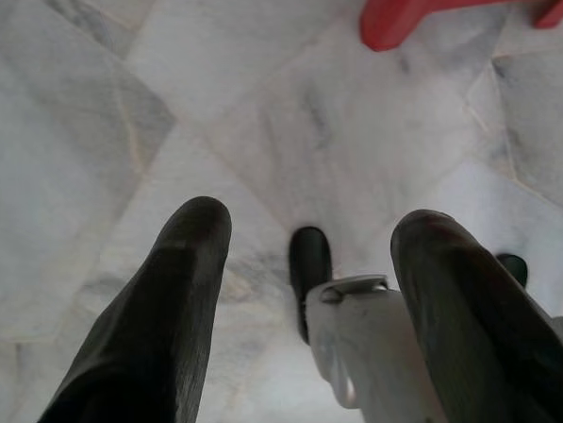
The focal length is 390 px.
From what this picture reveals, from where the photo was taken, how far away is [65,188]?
650 mm

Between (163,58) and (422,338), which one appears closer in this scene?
(422,338)

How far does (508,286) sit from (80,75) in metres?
0.733

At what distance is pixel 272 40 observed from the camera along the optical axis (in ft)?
2.093

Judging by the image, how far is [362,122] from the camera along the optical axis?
64.4 centimetres

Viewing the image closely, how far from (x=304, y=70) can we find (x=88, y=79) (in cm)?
36.5

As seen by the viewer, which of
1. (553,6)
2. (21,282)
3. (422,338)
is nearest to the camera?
(422,338)

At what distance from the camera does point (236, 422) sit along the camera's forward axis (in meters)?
0.664

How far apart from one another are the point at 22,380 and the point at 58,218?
0.293 m

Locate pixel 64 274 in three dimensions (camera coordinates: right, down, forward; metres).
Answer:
(-0.371, 0.107, 0.657)

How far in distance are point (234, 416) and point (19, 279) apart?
0.439 metres

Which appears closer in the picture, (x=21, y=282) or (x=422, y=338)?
(x=422, y=338)

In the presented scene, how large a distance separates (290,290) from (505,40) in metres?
0.561

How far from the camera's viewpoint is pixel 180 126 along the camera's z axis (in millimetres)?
645

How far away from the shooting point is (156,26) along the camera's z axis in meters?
0.642

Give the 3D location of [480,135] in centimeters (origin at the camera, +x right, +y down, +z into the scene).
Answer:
(34.0, -13.0, 64.9)

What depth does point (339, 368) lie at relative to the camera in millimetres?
262

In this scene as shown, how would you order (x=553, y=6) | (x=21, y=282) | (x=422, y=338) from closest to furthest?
(x=422, y=338), (x=553, y=6), (x=21, y=282)

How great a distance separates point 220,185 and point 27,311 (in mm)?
398

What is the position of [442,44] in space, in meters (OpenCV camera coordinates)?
(0.272, -0.281, 0.640)

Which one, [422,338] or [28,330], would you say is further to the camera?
[28,330]

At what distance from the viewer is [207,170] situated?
646 mm

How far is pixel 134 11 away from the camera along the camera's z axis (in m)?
0.642
